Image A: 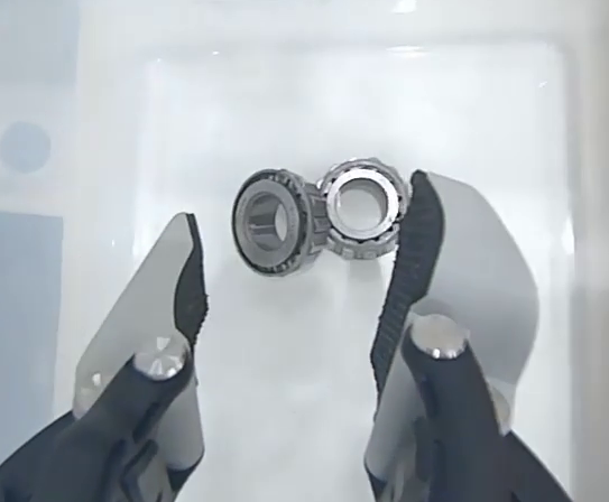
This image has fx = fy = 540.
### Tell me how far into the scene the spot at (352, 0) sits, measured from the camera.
184 mm

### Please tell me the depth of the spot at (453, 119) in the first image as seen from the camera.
204 mm

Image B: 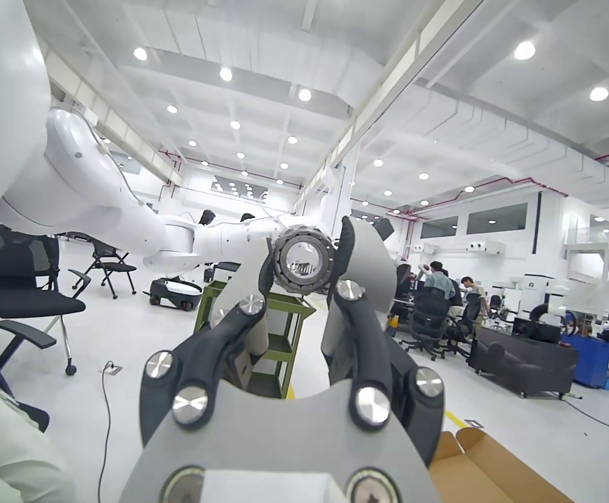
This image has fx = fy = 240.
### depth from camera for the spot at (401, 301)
3893 mm

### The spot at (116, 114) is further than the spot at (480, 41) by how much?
2394 mm

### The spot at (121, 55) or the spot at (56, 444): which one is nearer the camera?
the spot at (56, 444)

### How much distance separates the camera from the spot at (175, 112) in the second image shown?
5313 mm

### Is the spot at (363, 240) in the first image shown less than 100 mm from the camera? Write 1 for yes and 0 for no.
0

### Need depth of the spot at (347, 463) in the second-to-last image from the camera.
204 mm

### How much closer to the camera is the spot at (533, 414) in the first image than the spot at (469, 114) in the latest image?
3583 mm

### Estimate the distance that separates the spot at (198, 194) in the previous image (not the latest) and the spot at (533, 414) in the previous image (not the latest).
150 mm

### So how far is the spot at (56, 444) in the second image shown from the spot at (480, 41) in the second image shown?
5328 mm

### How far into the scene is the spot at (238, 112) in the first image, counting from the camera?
214 mm

